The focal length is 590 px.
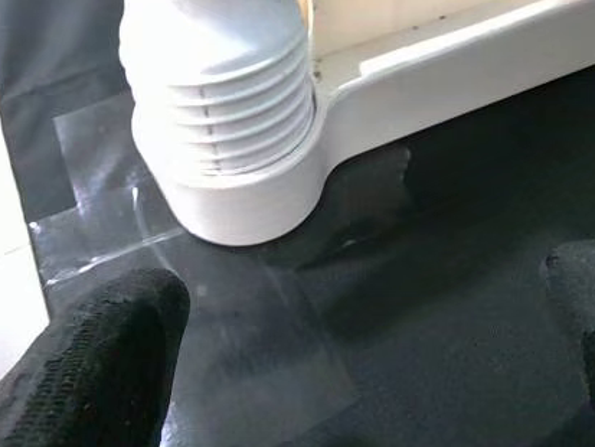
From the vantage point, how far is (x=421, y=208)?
0.208 metres

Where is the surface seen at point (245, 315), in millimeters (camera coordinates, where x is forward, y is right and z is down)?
(192, -16, 30)

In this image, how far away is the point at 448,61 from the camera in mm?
215

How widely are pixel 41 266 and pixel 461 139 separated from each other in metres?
0.161

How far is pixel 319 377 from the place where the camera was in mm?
179

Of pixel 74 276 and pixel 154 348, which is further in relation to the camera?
pixel 74 276

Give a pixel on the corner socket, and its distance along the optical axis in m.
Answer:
[248,204], 0.193 m

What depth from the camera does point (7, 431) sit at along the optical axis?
0.208 ft

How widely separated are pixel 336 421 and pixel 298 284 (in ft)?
0.150

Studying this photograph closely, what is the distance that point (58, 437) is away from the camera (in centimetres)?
6.4

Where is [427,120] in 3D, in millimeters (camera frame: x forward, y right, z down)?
(231, 52, -41)

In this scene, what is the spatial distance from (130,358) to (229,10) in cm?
10.1

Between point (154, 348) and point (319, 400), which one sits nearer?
point (154, 348)

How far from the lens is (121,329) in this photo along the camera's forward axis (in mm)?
79

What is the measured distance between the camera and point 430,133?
230mm

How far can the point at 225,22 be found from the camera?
0.151m

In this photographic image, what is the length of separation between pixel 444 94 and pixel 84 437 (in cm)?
19.2
